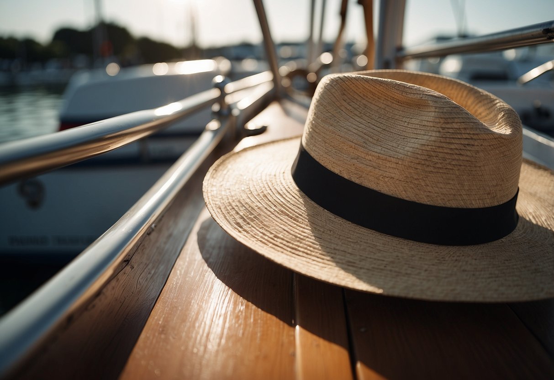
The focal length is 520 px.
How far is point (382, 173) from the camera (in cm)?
41.2
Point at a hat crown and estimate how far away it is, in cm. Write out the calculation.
Position in the image: (416, 137)
Edges: (308, 112), (519, 161)
Apparent size = sqrt((519 - 308)^2 + (161 - 112)^2) = 217 px
Actual size: about 17.5 cm
Depth = focal length * actual size / apparent size = 520 * 17.5 / 217 = 41.9 cm
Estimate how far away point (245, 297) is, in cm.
41.7
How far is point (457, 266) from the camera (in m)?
0.392
